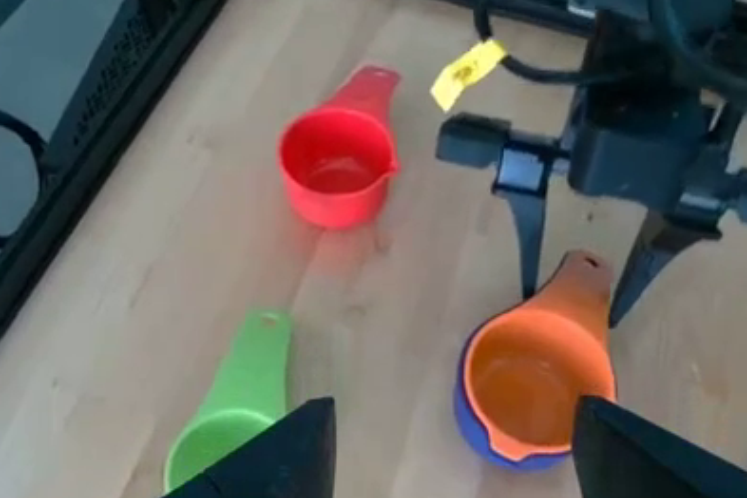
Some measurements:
Operator: Is nudging the red cup at <341, 162> to the right in the camera frame the way to close the gap between it and the gripper?
Robot: yes
Operator: Which side edge of the image is the green cup at <242, 407> close to, right or left?
Robot: left
